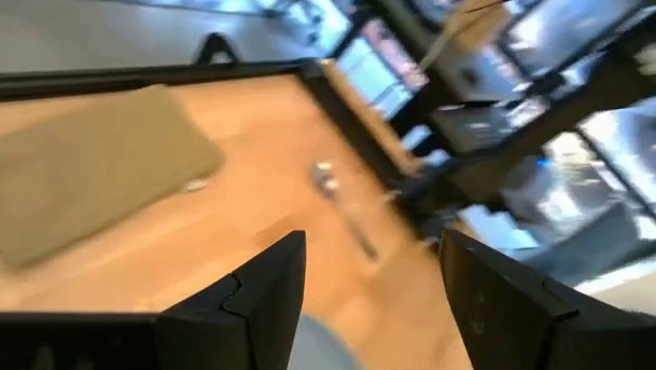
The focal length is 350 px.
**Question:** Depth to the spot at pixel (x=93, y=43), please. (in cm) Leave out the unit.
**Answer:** 153.1

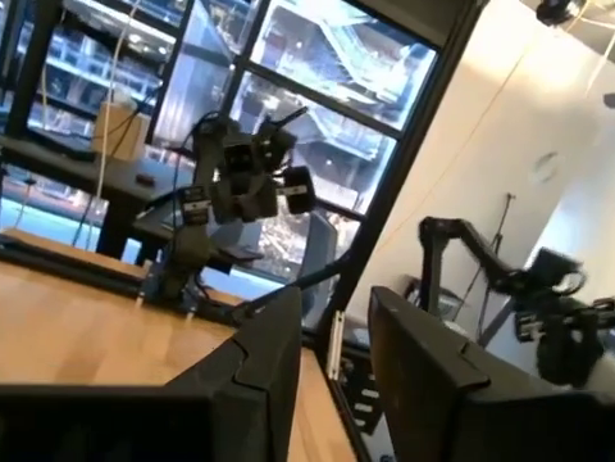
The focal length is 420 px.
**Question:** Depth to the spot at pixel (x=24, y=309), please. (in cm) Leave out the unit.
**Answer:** 68.0

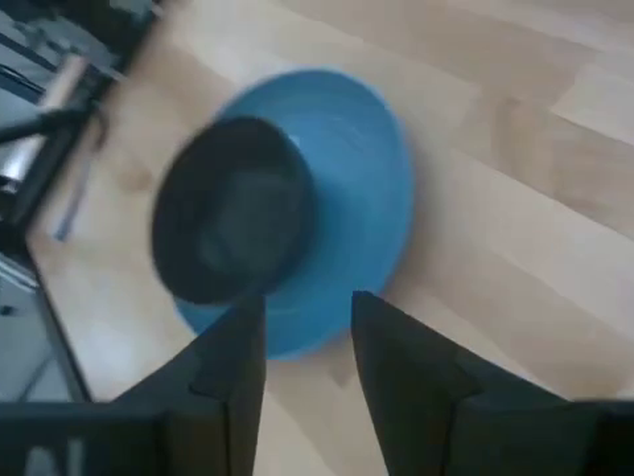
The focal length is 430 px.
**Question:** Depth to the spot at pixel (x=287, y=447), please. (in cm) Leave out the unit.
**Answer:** 33.4

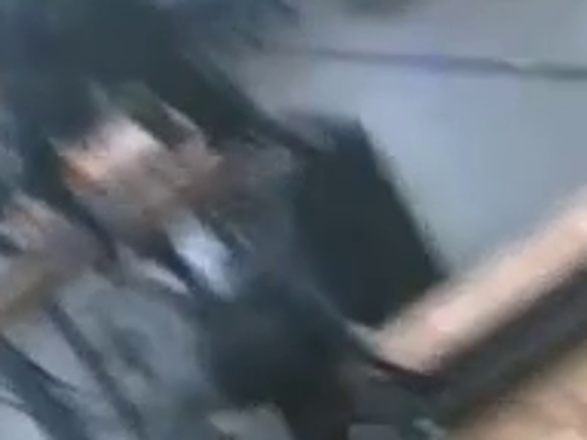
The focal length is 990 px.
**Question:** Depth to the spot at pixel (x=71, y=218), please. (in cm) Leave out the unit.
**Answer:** 197.7

